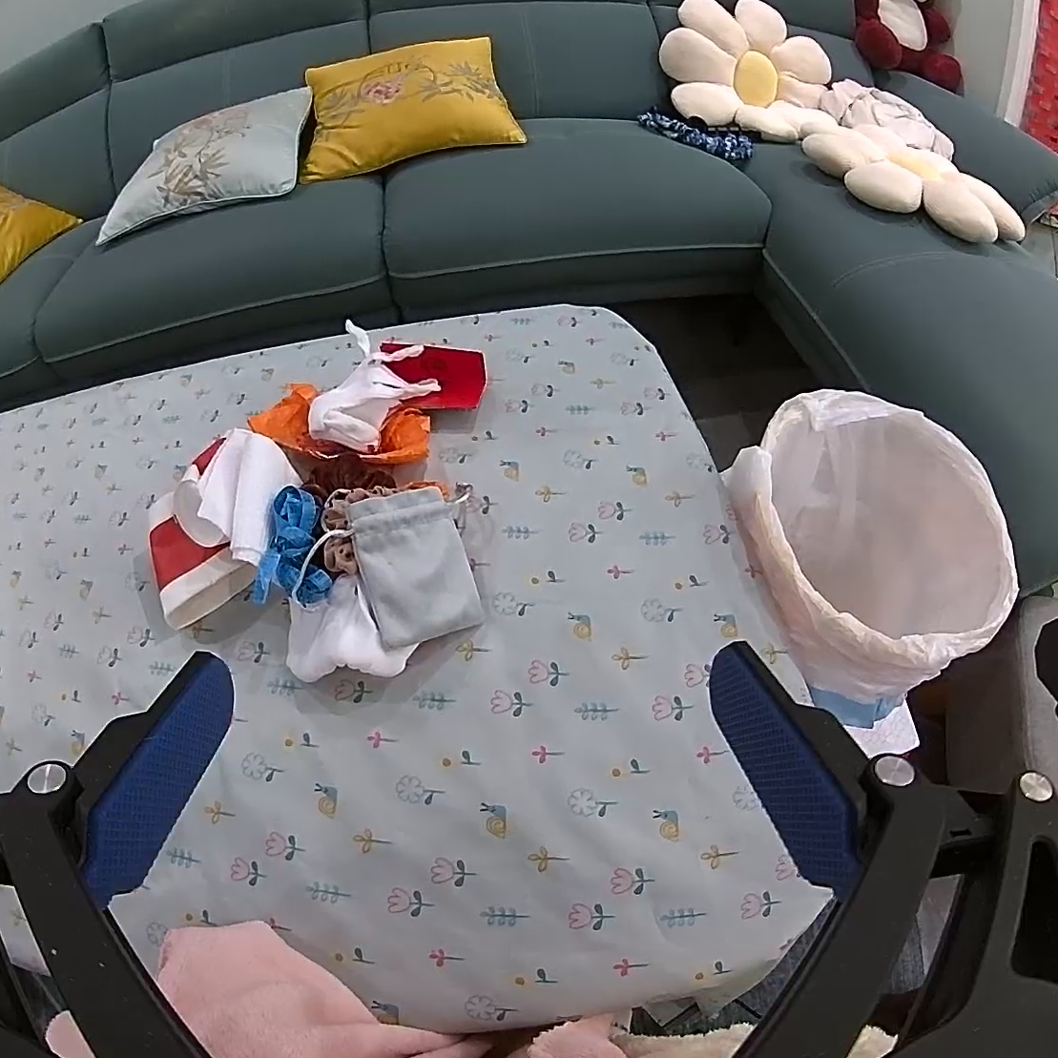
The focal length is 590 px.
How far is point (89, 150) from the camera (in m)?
1.12
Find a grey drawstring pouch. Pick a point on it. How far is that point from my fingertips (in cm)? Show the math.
Where the fingertips would meet: pixel (465, 632), depth ≈ 13.1 cm
Grey drawstring pouch: pixel (418, 566), depth ≈ 35.2 cm
Ahead = object depth - fingertip depth = 35.2 - 13.1 = 22.1 cm
Right of the fingertips ≈ -2.9 cm
Down from the fingertips ≈ 1.8 cm
Straight-line distance = √(ahead² + right² + down²) = √(22.1² + (-2.9)² + 1.8²) = 22.4 cm
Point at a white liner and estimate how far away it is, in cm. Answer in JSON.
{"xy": [885, 547], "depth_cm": 47.9}
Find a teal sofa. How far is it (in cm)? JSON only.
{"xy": [466, 241], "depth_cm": 88.7}
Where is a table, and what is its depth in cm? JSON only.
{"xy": [561, 814], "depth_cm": 28.4}
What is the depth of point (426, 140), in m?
0.96
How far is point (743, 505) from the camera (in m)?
0.39
